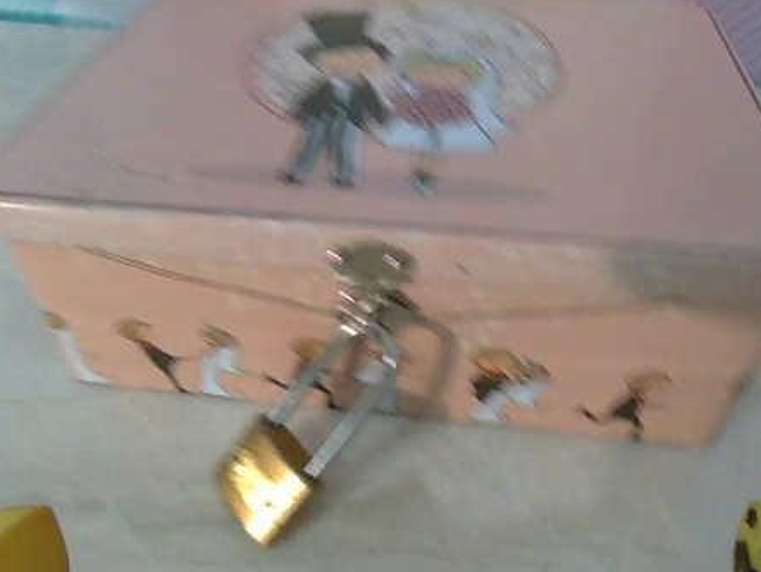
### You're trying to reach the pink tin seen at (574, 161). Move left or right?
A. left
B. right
B

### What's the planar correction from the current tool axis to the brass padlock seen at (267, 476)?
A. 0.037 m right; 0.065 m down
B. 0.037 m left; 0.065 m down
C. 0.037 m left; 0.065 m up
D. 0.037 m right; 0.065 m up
B

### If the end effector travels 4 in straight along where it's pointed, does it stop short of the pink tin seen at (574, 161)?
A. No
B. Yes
B

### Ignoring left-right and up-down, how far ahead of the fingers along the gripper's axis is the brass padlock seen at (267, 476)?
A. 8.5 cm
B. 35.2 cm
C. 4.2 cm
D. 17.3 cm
A

